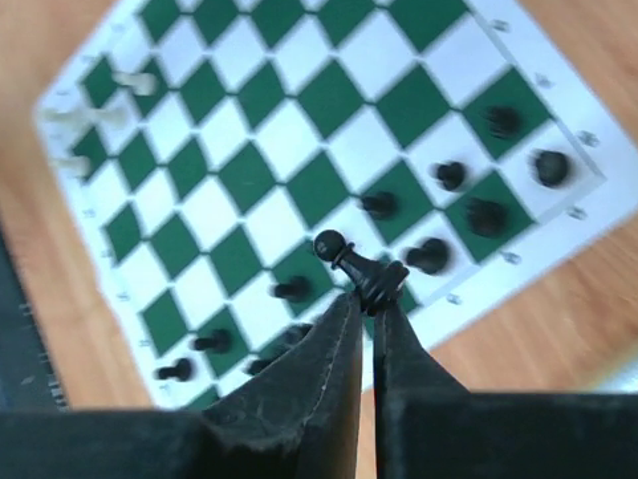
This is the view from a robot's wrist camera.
### How far off is the surface at (582,17) from the surface at (31,381)? Use m. A rough figure will do.
0.47 m

### Give the depth of the surface at (31,381) relative to the camera. Use m. A rough figure will do.
0.48 m

### Is the surface at (582,17) further back in the scene than the surface at (370,190)? Return a boolean.
false

### Of the surface at (326,44) and the surface at (170,354), which is a longer way from the camera?
the surface at (170,354)

### Please verify whether the lens is less than 0.2 m from the surface at (399,165). Return a boolean.
false

### what depth is the surface at (260,296) at
Use m. A rough figure will do.
0.36 m

### How far is the surface at (170,354) to the surface at (326,44)? Use m. A rough figure will do.
0.23 m

